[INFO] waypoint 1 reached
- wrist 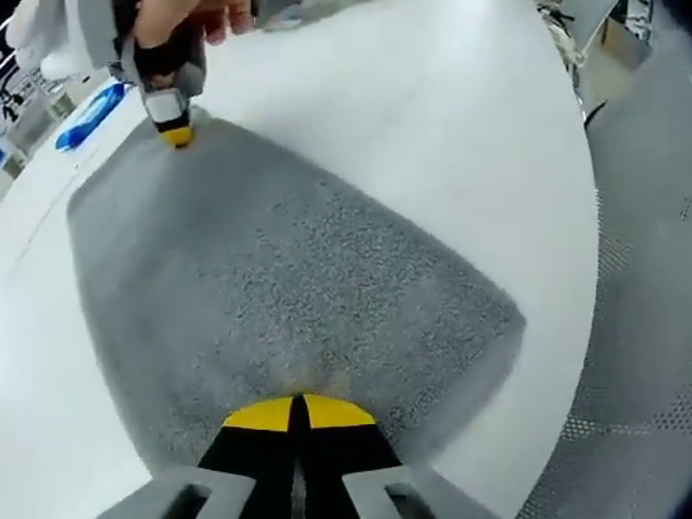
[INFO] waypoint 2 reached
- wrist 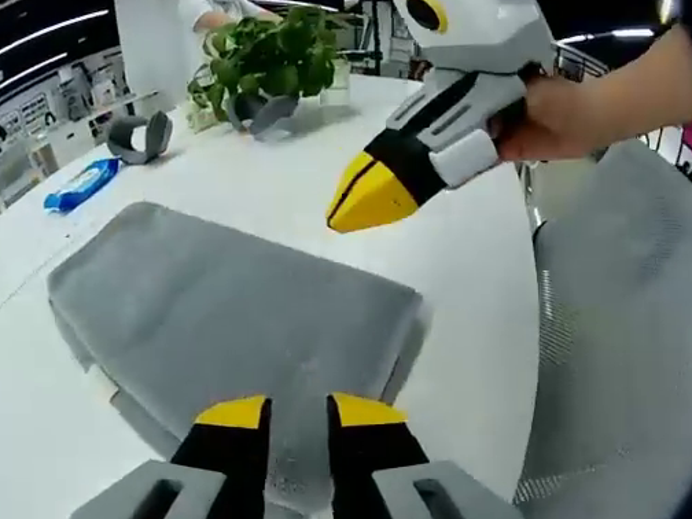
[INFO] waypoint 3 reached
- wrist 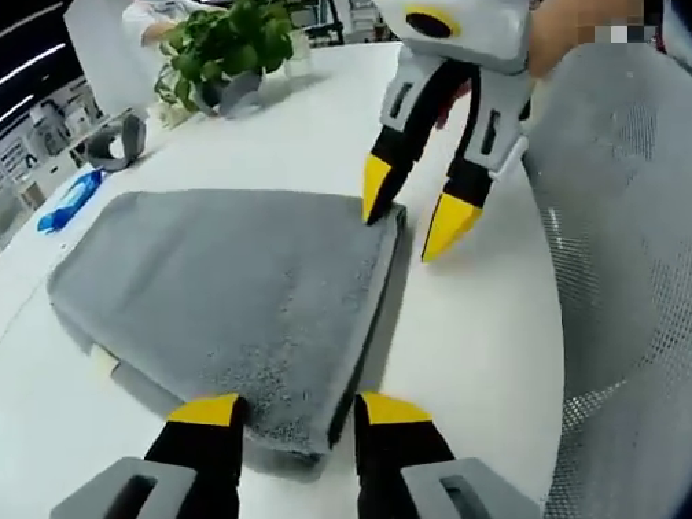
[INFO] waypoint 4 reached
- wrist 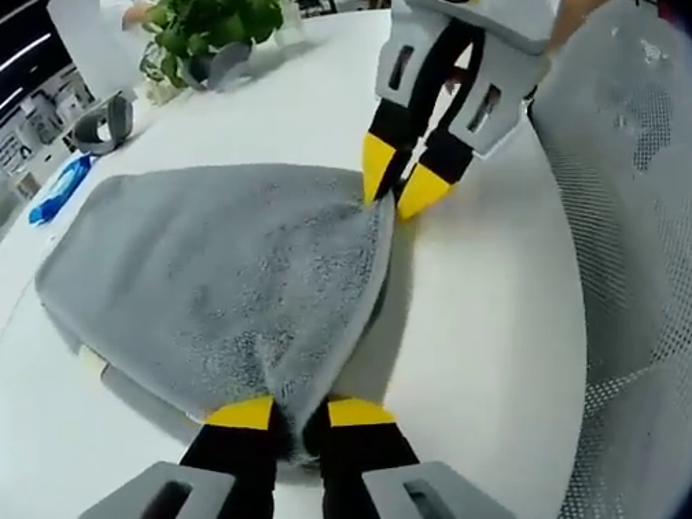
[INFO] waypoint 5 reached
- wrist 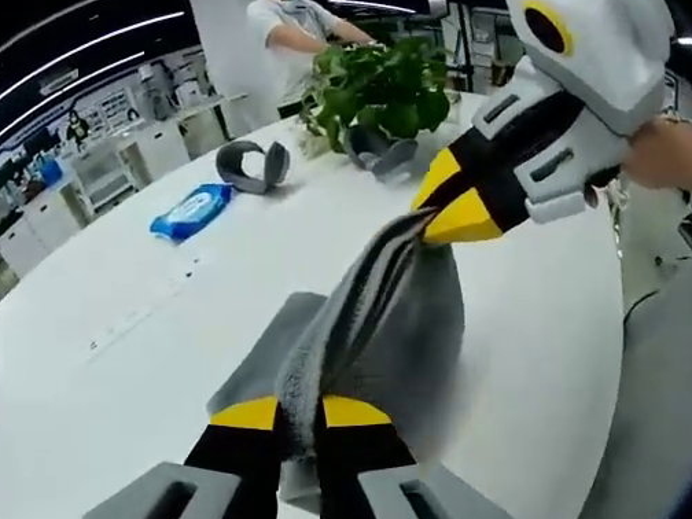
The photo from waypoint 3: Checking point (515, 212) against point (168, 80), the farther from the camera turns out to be point (168, 80).
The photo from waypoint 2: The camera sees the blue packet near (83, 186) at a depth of fifteen inches.
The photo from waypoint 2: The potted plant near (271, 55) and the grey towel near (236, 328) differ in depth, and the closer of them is the grey towel.
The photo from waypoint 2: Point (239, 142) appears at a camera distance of twenty-one inches.
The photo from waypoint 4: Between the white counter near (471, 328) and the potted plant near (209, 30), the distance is twenty-six inches.
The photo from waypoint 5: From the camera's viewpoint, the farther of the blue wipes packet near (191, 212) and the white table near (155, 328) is the blue wipes packet.
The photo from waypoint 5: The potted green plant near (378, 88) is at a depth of twenty inches.
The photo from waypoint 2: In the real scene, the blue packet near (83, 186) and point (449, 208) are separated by twenty-five inches, point to point.
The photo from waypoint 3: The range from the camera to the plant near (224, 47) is eighteen inches.
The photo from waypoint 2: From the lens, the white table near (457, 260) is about eleven inches away.
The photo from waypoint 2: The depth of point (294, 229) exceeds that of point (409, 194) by six inches.
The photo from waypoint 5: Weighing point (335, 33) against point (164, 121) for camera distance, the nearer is point (335, 33).
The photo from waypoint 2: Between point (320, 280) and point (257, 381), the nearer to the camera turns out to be point (257, 381).
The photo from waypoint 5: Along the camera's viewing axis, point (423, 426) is nine inches out.
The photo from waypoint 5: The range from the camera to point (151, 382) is ten inches.
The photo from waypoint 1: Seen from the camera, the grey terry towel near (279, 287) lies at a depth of five inches.
